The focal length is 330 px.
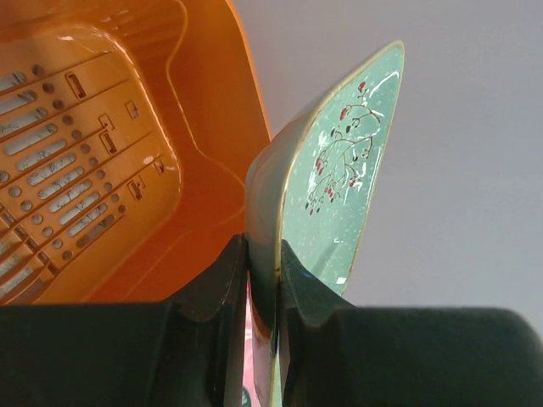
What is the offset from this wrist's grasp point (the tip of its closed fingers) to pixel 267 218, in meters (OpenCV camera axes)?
(0.002, -0.014, -0.030)

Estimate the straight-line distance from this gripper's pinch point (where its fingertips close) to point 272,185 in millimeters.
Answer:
40

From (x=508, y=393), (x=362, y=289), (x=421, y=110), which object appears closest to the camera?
(x=508, y=393)

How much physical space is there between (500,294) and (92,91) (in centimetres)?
55.9

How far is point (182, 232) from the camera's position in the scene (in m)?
0.416

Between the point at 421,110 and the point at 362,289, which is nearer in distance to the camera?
the point at 421,110

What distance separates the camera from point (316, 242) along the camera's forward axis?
0.195 metres

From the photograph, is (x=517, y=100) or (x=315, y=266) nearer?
(x=315, y=266)

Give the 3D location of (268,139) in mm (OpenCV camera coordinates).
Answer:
(4, -75, 371)

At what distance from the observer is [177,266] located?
370 mm

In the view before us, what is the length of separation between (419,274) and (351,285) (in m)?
0.117

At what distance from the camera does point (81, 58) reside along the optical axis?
32.8cm

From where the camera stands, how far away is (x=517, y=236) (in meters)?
0.384

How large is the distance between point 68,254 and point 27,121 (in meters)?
0.133

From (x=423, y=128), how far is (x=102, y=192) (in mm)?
357

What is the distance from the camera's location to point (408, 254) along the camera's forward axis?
1.542 ft

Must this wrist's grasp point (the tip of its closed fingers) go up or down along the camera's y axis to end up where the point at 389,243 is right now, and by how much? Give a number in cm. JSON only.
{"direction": "down", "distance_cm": 3.5}

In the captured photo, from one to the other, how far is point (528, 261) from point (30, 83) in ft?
1.860

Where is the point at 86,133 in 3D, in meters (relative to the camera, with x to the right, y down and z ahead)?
(-0.185, -0.076, 0.343)

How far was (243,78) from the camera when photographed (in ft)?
1.111

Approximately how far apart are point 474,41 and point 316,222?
0.246 m

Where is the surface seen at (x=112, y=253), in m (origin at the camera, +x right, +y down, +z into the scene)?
(-0.175, 0.054, 0.380)

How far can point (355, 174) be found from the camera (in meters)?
0.197

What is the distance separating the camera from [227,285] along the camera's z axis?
0.091 m

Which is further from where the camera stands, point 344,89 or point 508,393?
point 344,89

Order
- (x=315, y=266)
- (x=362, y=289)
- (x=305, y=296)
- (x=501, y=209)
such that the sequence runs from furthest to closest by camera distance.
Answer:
(x=362, y=289)
(x=501, y=209)
(x=315, y=266)
(x=305, y=296)

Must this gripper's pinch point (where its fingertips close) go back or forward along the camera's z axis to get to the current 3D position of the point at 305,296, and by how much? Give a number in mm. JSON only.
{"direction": "back", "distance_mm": 66}
